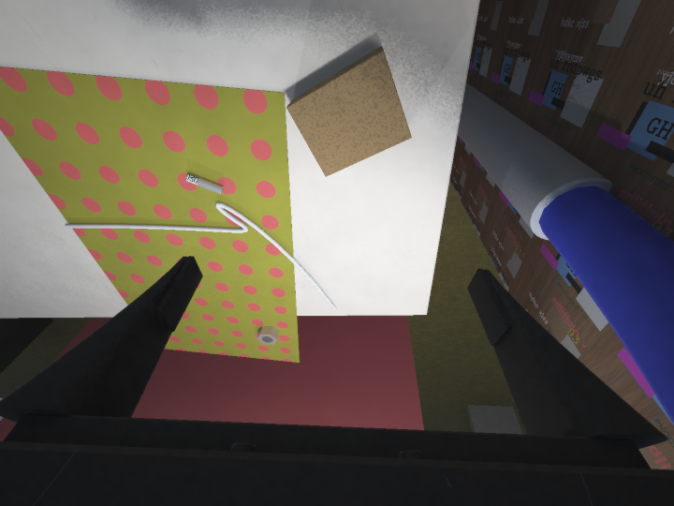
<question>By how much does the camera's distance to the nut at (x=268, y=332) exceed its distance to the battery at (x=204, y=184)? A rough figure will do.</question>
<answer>Approximately 9 inches.</answer>
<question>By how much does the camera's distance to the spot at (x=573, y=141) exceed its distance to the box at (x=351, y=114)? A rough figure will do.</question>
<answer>Approximately 4 inches.</answer>
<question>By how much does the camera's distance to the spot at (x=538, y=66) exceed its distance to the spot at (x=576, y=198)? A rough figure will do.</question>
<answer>Approximately 5 inches.</answer>
